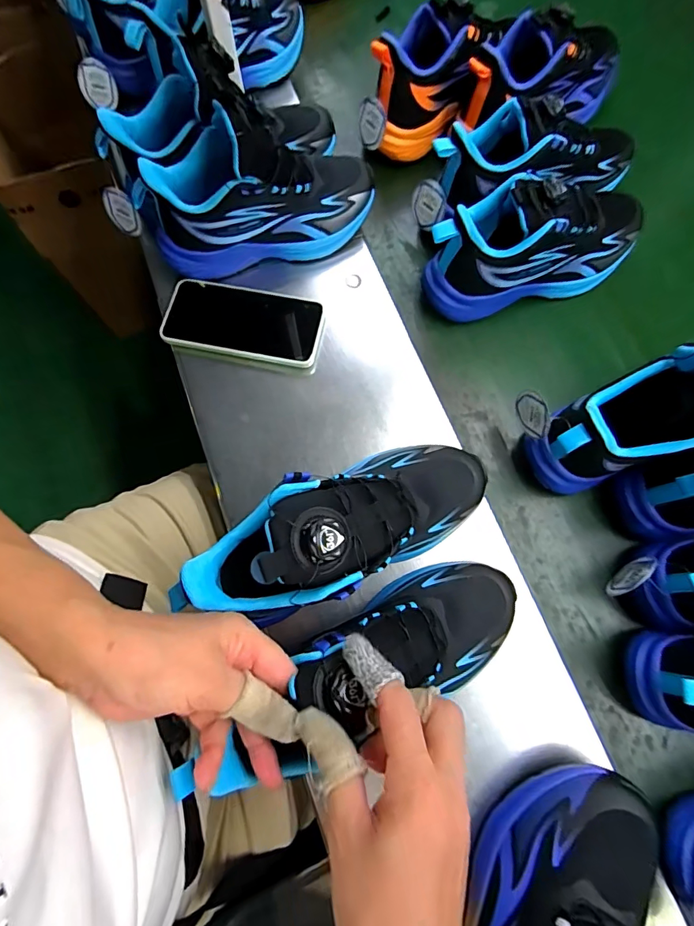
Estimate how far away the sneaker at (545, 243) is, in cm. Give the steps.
Edge pixels: (423, 270), (644, 215)
True size across the view ≈ 23.8 cm
Size in pixels = √((644 − 423)² + (270 − 215)²) = 228 px
Focal length ≈ 440 px
Depth = focal length × true size / size in pixels = 440 × 23.8 / 228 = 45.9 cm
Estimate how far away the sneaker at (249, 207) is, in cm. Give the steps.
Edge pixels: (145, 192), (374, 192)
True size across the view ≈ 23.1 cm
Size in pixels = 374 − 145 = 229 px
Depth = focal length × true size / size in pixels = 440 × 23.1 / 229 = 44.4 cm
